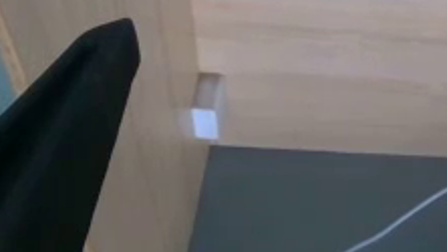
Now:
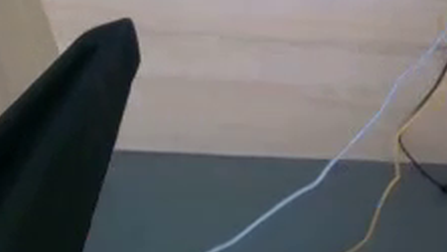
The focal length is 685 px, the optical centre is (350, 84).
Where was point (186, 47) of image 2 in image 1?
[324, 46]
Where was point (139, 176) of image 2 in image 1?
[260, 174]
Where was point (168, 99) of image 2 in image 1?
[295, 98]
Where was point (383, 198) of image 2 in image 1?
out of view
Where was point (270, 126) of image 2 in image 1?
[392, 123]
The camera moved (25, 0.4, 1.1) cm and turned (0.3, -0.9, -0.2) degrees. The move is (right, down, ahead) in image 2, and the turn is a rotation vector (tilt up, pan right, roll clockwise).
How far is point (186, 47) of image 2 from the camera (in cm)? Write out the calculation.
In image 1: (324, 46)
Lens distortion: small
With the camera's turn undone = (324, 46) rotated by (-0.3, 0.9, 0.2) degrees = (335, 50)
Disparity in x = 335 - 186 = 149 px
Pixels from centre = 335 - 350 = -15 px
Depth = (focal length * move right - pixels from centre * move ahead) / disparity = (685 * 25 - (-15) * 1.1) / 149 = (17125 - (-16.5)) / 149 = 17141.5 / 149 = 115.0 cm
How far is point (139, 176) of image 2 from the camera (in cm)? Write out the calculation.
In image 1: (260, 174)
Lens distortion: small
With the camera's turn undone = (260, 174) rotated by (-0.3, 0.9, 0.2) degrees = (271, 177)
Disparity in x = 271 - 139 = 132 px
Pixels from centre = 271 - 350 = -79 px
Depth = (focal length * move right - pixels from centre * move ahead) / disparity = (685 * 25 - (-79) * 1.1) / 132 = (17125 - (-86.9)) / 132 = 17211.9 / 132 = 130.4 cm
